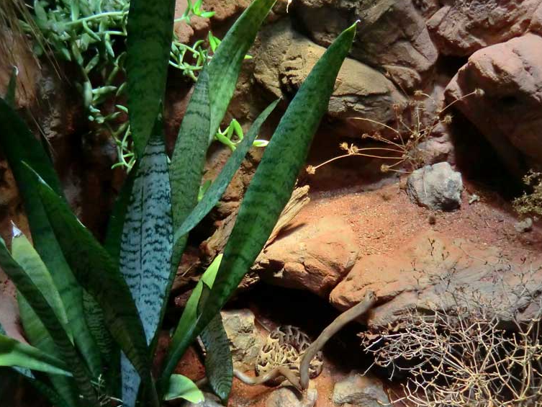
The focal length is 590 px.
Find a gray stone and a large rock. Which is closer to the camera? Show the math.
Gray stone: at (363, 393), depth ≈ 94.0 cm
Large rock: at (350, 85), depth ≈ 107.1 cm
Comparison: 94.0 < 107.1
Closer to the camera: gray stone
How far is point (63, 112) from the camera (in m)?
0.845
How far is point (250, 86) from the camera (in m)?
1.105
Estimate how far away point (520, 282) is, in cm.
88.7
